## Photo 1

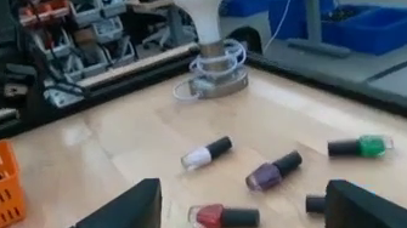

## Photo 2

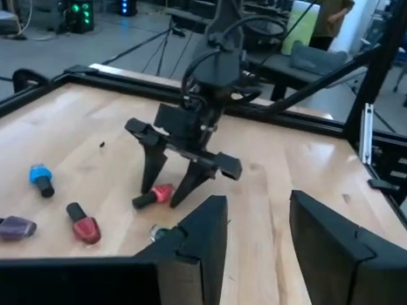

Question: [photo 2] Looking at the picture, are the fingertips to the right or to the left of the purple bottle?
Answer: right

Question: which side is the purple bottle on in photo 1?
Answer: right

